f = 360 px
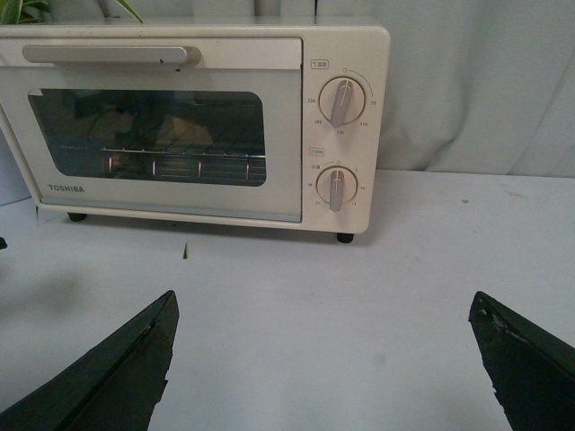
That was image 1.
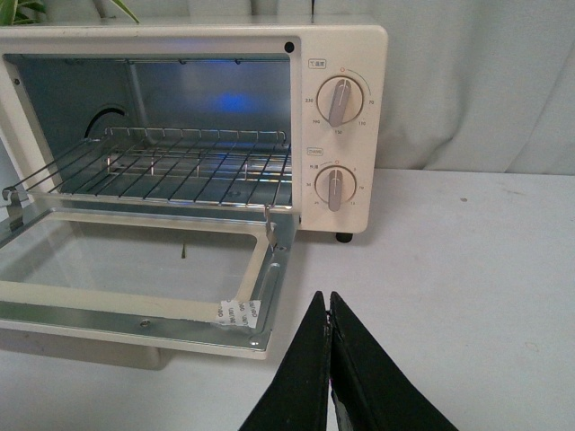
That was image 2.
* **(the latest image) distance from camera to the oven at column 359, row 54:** 10.1 inches
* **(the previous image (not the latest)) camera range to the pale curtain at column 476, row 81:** 17.5 inches
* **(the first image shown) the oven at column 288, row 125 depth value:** 11.7 inches
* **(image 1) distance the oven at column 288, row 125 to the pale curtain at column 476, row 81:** 11.6 inches
